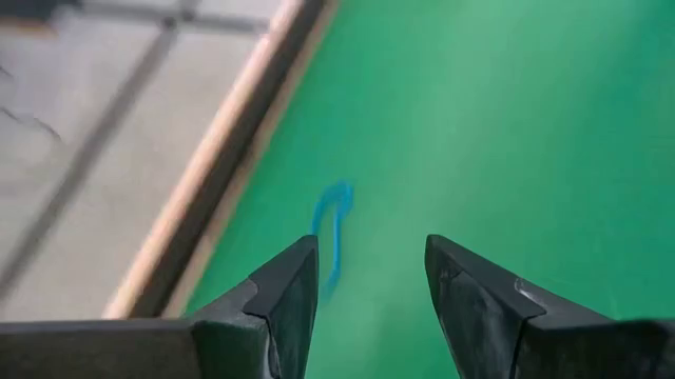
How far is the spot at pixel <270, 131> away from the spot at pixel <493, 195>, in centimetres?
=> 18.6
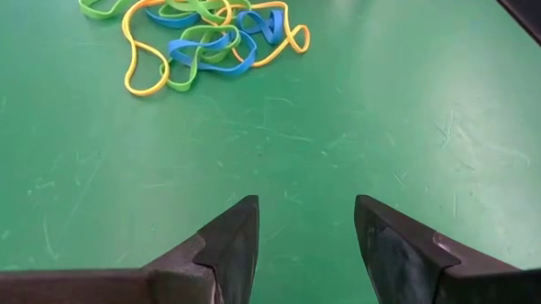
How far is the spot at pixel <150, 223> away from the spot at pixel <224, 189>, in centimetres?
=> 4.3
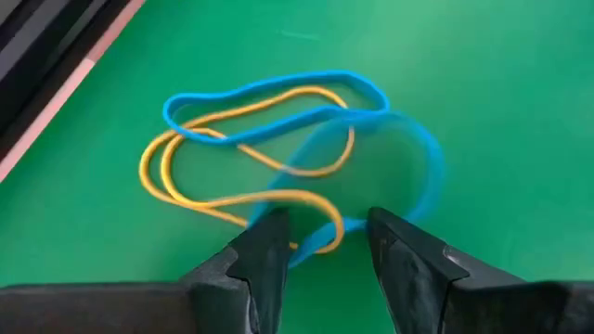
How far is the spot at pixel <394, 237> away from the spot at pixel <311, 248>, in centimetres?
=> 3.3
